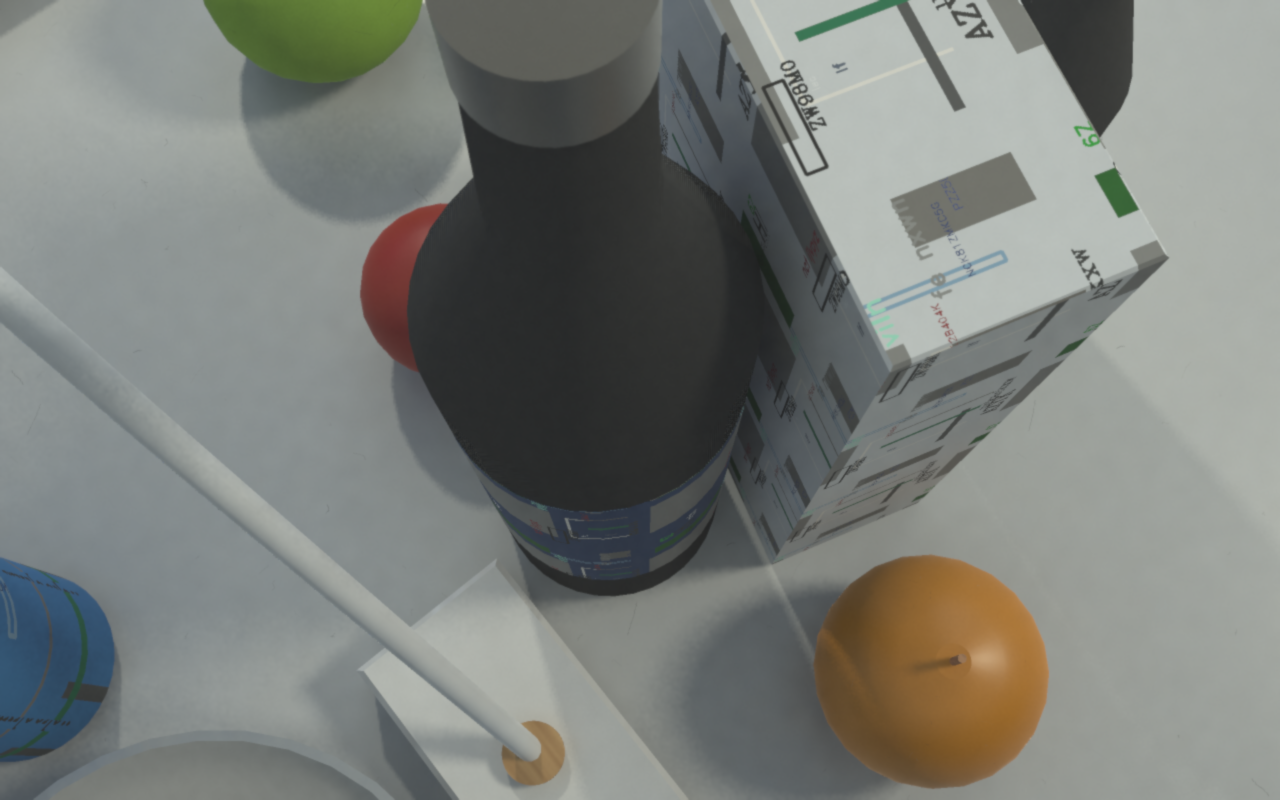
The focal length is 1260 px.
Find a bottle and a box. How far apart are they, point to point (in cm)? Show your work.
Bottle: at (583, 295), depth ~ 21.5 cm
Box: at (894, 235), depth ~ 23.0 cm
Gap across the image ~ 5.8 cm
Depth gap = 23.0 - 21.5 = 1.5 cm
Total distance = sqrt(gap across the image**2 + depth gap**2) = sqrt(5.8**2 + 1.5**2) = 6.0 cm
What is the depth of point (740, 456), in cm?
41.1
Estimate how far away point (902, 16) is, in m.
0.243
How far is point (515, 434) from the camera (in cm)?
24.9
